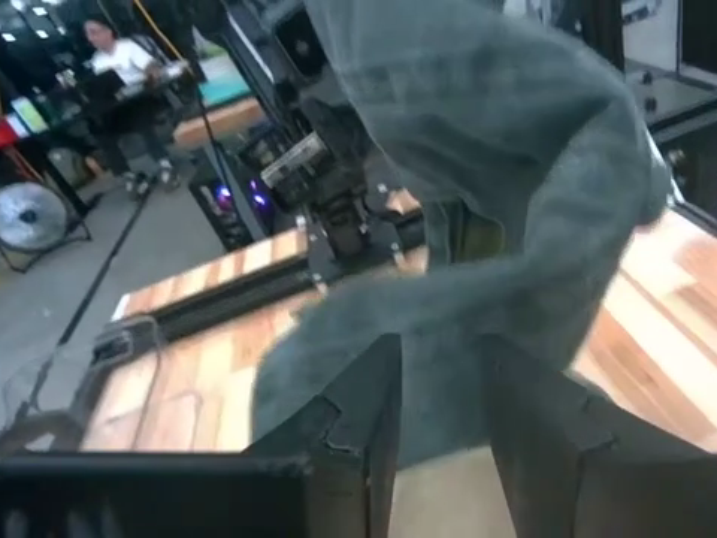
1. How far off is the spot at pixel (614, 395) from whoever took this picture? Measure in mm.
Close to 367mm.
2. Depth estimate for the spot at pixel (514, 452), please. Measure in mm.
Maybe 81mm.
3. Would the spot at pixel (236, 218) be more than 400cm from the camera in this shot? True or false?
false
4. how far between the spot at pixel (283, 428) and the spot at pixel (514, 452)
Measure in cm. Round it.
approx 4cm
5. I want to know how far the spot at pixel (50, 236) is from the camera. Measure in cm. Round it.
Looks like 379cm.
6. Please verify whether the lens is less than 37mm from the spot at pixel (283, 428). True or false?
false
